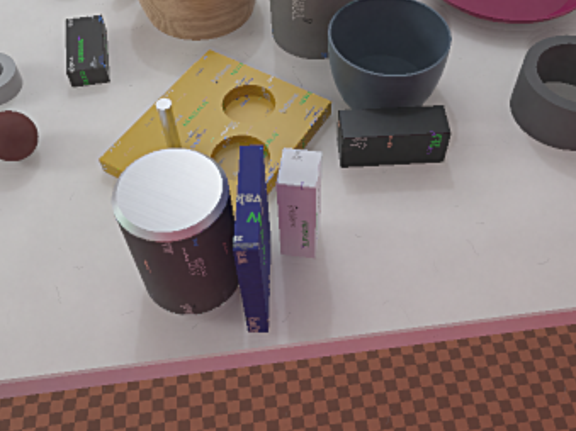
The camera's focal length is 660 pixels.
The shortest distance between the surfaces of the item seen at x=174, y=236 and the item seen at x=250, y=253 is 0.6 centimeters.
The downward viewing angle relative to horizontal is 55 degrees.
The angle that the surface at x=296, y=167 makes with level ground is 0 degrees.
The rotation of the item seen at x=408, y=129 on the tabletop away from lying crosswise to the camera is 3 degrees.
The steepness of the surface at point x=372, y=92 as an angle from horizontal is 84 degrees.
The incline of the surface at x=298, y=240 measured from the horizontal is 90 degrees.
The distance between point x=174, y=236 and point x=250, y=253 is 5.0 centimeters.
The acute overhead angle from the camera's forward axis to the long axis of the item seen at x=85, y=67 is 9 degrees.
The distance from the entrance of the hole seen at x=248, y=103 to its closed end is 1.4 centimeters.
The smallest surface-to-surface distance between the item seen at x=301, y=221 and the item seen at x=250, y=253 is 0.8 centimeters.
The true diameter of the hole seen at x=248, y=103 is 4.8 centimeters.
